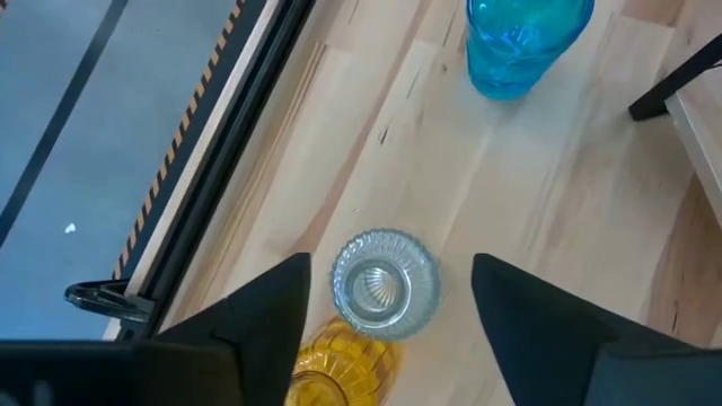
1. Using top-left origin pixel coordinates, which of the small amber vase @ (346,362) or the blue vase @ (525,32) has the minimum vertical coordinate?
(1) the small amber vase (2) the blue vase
2
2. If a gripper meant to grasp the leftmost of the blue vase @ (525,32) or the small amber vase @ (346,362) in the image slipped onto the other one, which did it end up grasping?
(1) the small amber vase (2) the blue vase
2
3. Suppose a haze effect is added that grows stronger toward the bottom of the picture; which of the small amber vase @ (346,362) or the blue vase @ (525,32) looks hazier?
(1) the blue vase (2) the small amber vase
2
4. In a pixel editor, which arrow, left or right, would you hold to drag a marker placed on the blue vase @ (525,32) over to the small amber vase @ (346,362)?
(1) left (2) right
1
